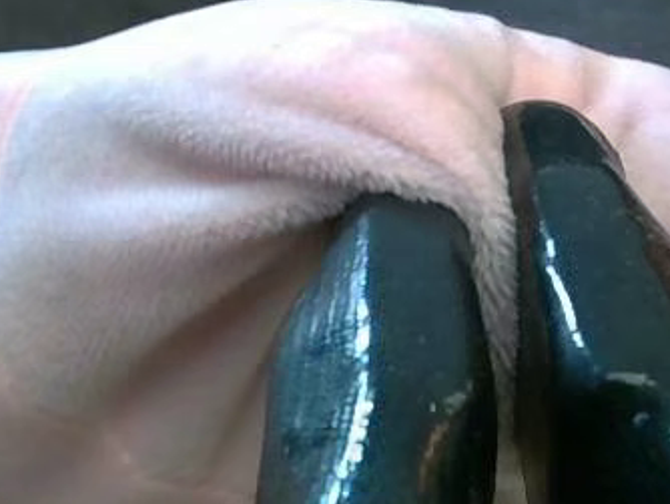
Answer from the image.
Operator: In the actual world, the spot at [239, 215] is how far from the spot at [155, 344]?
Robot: Best guess: 20 mm.
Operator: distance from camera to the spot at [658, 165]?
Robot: Roughly 94 mm from the viewpoint.
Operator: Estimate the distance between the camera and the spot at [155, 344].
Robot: About 90 mm from the camera.
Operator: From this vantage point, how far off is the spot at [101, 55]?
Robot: Depth: 101 mm.
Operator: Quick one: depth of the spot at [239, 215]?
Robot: Roughly 79 mm from the viewpoint.
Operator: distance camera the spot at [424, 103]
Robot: I'd estimate 78 mm.
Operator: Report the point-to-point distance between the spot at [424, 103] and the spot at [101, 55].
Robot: ~45 mm
